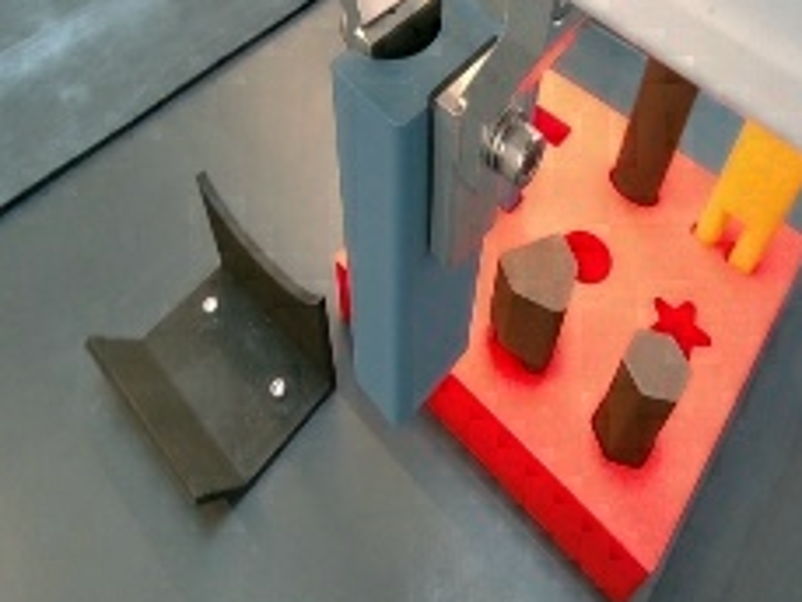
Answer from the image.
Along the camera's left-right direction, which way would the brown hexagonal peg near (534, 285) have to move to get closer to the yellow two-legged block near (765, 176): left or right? Right
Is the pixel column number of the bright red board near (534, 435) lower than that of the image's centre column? No
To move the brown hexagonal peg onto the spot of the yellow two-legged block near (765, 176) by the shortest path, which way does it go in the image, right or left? Right
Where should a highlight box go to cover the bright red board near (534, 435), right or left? Right
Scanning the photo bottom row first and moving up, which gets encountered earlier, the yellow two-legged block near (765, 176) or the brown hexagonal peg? The brown hexagonal peg
